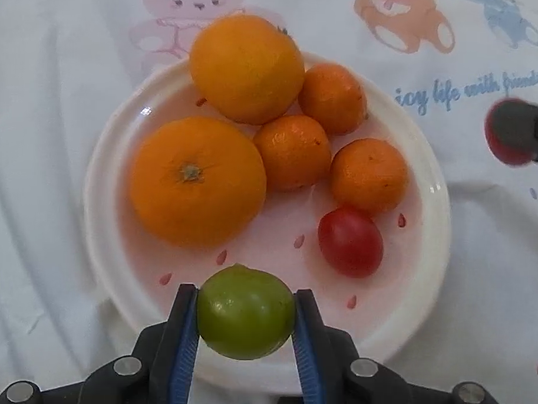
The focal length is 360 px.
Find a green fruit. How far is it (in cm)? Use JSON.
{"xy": [243, 306], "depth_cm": 10.6}
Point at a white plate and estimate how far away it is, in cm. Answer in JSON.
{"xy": [383, 308], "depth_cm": 17.5}
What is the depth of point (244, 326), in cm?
10.4
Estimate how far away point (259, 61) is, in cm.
16.0
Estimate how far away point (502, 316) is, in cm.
18.5
